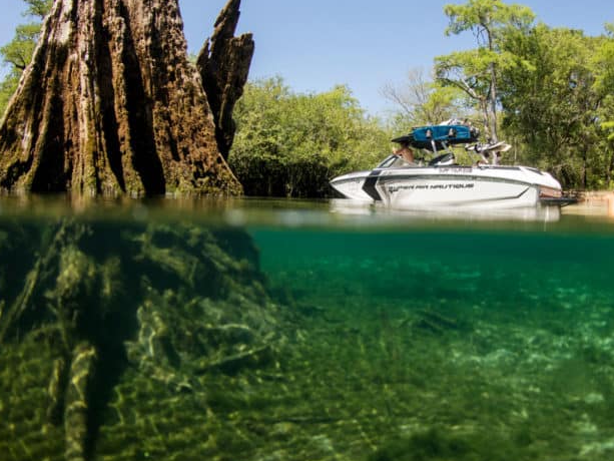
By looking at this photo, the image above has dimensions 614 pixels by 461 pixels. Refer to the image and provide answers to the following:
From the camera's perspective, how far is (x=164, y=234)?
1285 cm

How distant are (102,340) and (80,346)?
3.76ft

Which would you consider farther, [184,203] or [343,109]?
[343,109]

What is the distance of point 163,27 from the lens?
1897 centimetres

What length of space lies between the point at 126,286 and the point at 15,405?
5844 mm

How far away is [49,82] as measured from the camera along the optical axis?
17390 mm

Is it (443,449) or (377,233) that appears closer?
(443,449)

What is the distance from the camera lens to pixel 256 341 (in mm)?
11465

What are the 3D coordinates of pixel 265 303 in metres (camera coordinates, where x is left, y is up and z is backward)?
(0.91, -1.64, -14.05)

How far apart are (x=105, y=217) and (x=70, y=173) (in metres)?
6.02

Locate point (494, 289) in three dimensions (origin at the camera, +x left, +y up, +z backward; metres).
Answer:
(-5.25, -1.64, -16.76)

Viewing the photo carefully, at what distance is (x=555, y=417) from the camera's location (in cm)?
893

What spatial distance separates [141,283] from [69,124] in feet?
19.4

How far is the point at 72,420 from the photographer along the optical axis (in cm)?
773

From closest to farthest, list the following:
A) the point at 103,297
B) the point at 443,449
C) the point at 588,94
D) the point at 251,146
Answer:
the point at 443,449
the point at 103,297
the point at 251,146
the point at 588,94

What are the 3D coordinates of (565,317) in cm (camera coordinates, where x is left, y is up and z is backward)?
(-628, -211, -1440)

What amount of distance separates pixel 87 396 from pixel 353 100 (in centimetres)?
4678

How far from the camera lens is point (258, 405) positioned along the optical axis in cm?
866

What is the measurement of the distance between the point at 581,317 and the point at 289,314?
6.95 m

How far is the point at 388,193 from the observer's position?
20.4 m

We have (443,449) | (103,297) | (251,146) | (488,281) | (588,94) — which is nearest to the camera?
(443,449)

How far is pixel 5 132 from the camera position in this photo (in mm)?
17177

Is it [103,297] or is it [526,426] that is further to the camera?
[103,297]
